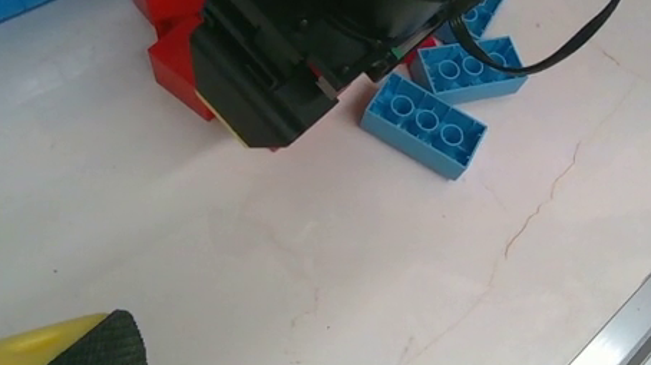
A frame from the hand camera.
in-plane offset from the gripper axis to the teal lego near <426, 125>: right by 9 mm, down by 64 mm
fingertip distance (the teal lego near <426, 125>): 231 mm
